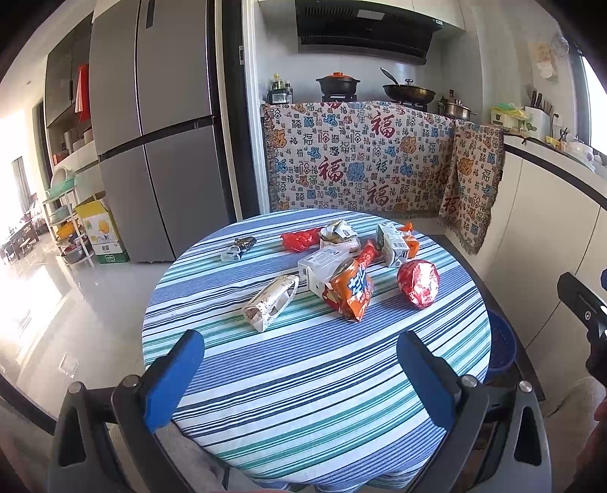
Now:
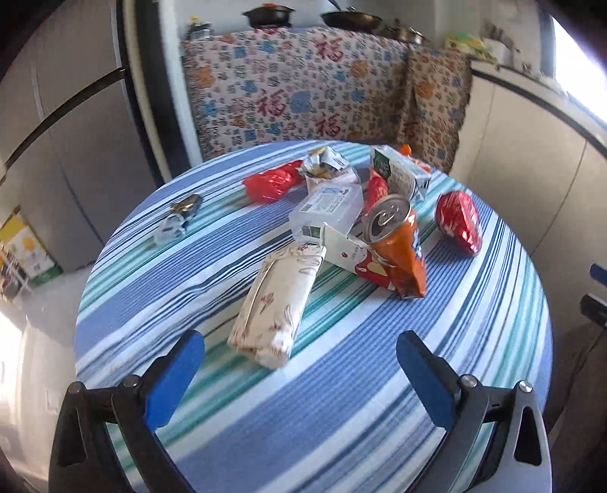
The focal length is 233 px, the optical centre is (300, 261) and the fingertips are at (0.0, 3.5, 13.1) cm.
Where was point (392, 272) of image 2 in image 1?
[340, 301]
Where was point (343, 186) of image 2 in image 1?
[339, 249]
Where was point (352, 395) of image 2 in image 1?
[291, 356]
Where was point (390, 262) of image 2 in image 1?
[338, 294]
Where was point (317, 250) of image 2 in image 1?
[294, 277]
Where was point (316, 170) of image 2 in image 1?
[329, 236]
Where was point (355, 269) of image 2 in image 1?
[322, 296]
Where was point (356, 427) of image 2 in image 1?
[285, 372]
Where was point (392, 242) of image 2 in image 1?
[338, 281]
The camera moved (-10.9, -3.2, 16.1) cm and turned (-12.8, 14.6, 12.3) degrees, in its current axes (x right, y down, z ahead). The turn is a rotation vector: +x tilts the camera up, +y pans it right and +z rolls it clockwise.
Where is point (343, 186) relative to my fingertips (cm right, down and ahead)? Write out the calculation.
Same point in image 1: (339, 249)
Lens distortion: small
Corrected for the turn = (339, 249) rotated by (12.8, -14.6, -12.3) degrees = (270, 194)
Disparity in x = 270 - 343 = -73 px
Pixels from centre = 270 - 300 = -30 px
Depth = (focal length · move right - pixels from centre · move ahead) / disparity = (233 · (-10.9) - (-30) · 16.1) / (-73) = (-2539.7 - (-483)) / (-73) = -2056.7 / (-73) = 28.2 cm
Right of the camera ≈ 5.6 cm
Down from the camera ≈ -9.5 cm
Offset = (right, down, depth) - fingertips = (5.6, -9.5, 28.2) - (0.0, 3.5, 13.1) = (5.6, -13.0, 15.1) cm
Between the fingers? no
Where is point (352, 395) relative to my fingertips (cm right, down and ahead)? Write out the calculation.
Same point in image 1: (291, 356)
Lens distortion: noticeable, but triangulation still works here
Corrected for the turn = (291, 356) rotated by (12.8, -14.6, -12.3) degrees = (247, 308)
Disparity in x = 247 - 352 = -105 px
Pixels from centre = 247 - 300 = -53 px
Depth = (focal length · move right - pixels from centre · move ahead) / disparity = (233 · (-10.9) - (-53) · 16.1) / (-105) = (-2539.7 - (-853.3)) / (-105) = -1686.4 / (-105) = 16.1 cm
Right of the camera ≈ 4.2 cm
Down from the camera ≈ 10.8 cm
Offset = (right, down, depth) - fingertips = (4.2, 10.8, 16.1) - (0.0, 3.5, 13.1) = (4.2, 7.3, 3.0) cm
Between the fingers? no
